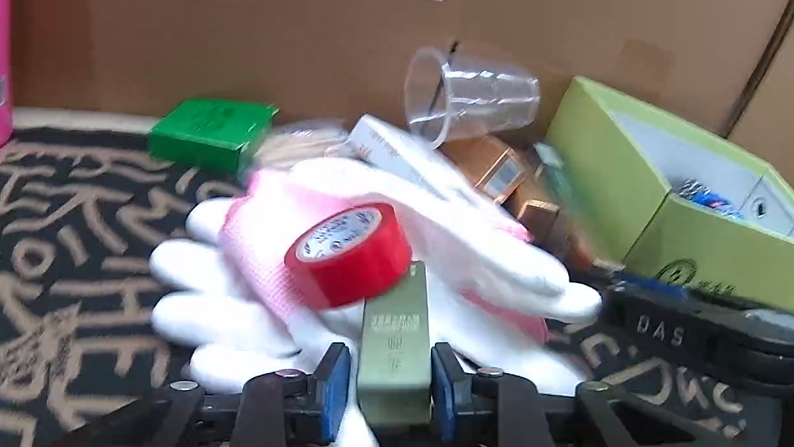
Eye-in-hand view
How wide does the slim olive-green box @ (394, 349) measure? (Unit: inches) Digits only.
0.8
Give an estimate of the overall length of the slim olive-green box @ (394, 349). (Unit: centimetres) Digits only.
4.3
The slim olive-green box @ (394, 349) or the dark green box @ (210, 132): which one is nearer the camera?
slim olive-green box
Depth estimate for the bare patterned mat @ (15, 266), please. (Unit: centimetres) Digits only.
14.8
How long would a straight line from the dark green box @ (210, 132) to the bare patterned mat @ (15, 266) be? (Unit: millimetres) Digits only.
126
